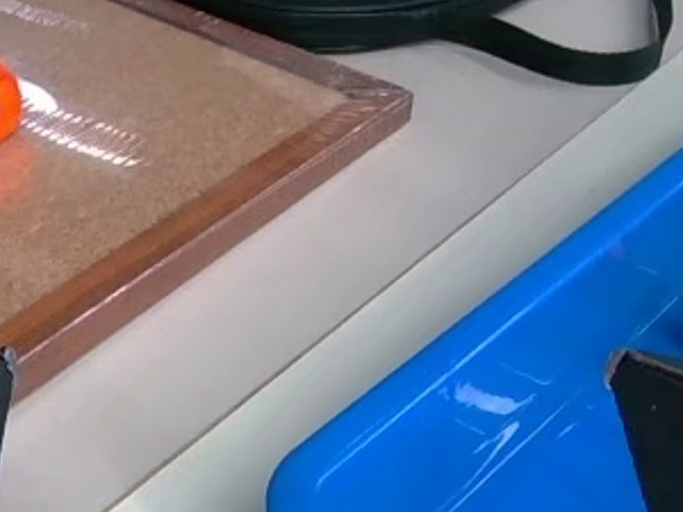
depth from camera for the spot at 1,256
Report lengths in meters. Approx. 0.296 m.
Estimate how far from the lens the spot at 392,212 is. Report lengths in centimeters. Approx. 33.8 cm.
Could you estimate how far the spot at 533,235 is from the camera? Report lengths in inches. Approx. 12.8 in.
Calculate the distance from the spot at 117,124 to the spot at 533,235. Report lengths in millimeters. Approx. 169 mm.
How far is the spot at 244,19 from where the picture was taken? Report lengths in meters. Approx. 0.436 m.
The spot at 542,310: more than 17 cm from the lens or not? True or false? True.
